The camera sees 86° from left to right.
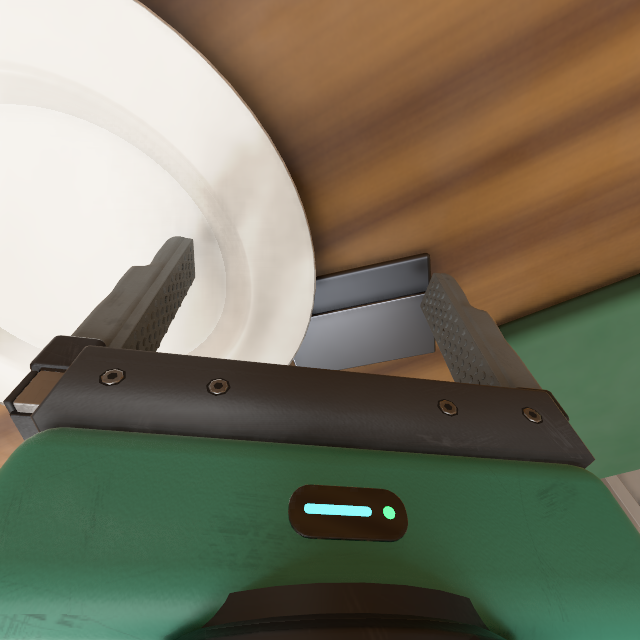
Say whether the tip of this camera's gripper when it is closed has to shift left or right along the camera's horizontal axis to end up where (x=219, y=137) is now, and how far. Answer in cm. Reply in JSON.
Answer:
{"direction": "left", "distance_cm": 3.7}

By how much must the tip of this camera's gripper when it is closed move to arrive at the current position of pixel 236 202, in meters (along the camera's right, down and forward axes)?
(-0.034, -0.030, -0.013)

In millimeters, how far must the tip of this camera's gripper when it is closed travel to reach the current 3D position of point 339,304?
39

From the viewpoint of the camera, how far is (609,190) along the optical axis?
0.554ft

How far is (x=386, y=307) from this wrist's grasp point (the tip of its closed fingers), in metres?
0.054

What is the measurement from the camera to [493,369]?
0.112m

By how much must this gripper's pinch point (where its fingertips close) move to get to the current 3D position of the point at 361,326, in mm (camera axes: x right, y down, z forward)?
(27, 26, 40)

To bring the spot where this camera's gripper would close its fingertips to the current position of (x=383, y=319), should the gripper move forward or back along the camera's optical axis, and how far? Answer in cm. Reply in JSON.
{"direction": "forward", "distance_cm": 3.8}

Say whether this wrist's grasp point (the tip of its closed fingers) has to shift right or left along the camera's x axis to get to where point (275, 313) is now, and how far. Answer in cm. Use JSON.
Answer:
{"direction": "left", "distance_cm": 2.2}

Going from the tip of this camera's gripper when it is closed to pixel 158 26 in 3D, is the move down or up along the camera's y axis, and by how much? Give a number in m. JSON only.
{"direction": "up", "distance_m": 0.075}

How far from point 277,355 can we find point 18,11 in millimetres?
168

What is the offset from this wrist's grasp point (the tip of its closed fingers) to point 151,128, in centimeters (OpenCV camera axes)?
(-6.3, -5.2, -3.1)

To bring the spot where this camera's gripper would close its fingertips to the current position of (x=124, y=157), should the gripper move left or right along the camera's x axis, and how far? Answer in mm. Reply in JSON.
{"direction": "left", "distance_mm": 82}

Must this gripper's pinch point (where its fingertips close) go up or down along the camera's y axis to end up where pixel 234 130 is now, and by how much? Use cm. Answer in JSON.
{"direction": "up", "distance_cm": 5.1}

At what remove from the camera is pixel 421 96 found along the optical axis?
142 millimetres

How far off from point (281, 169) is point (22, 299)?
163mm

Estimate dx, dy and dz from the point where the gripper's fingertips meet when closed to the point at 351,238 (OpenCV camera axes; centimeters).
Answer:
(1.9, -2.1, 1.6)

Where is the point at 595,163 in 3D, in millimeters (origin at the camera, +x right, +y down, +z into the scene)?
(129, -73, 161)

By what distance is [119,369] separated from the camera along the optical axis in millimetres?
71

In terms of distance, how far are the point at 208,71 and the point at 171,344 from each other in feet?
0.482
